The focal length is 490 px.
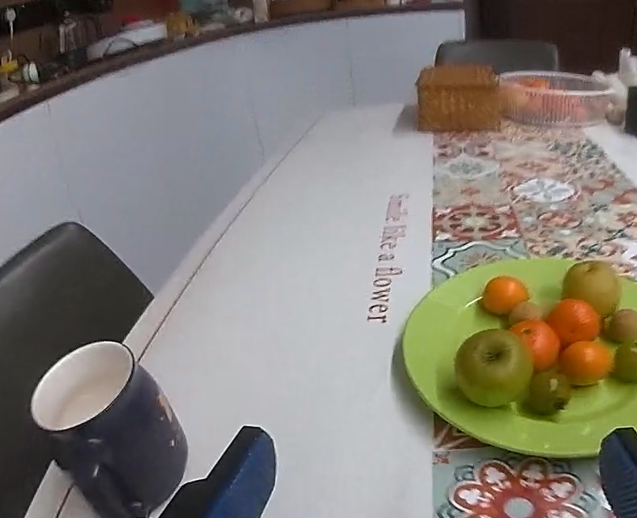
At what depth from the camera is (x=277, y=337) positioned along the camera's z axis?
41.3 cm

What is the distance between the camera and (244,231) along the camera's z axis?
2.030 ft

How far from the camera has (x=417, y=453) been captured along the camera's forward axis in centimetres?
28.0

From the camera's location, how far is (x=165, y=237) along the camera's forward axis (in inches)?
53.90

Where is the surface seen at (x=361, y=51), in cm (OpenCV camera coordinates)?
(13.7, -83.4, 183.6)

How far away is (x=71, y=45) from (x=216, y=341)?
1.377 m

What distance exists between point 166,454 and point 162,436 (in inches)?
0.52

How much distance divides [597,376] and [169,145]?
1.348m

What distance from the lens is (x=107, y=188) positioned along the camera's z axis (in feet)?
3.670

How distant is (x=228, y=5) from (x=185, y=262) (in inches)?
76.83

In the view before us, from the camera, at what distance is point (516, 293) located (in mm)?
354

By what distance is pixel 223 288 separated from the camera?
0.505 meters

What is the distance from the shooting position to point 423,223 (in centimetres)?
55.2

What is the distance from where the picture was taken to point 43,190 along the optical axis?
91.5 cm

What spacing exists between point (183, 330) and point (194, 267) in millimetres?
121

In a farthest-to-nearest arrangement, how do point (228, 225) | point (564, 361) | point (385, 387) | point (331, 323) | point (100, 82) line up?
1. point (100, 82)
2. point (228, 225)
3. point (331, 323)
4. point (385, 387)
5. point (564, 361)

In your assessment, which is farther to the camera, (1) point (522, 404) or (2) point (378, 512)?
(1) point (522, 404)

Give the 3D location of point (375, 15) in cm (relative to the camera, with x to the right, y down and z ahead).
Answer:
(17.8, -96.8, 175.6)

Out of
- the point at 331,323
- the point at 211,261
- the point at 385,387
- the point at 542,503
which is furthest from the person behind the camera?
the point at 211,261

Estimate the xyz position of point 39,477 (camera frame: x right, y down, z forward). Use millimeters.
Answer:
(-252, 171, 338)

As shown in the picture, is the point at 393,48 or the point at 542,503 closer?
the point at 542,503

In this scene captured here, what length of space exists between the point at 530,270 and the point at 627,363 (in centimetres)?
14.1

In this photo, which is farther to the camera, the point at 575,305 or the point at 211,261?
the point at 211,261
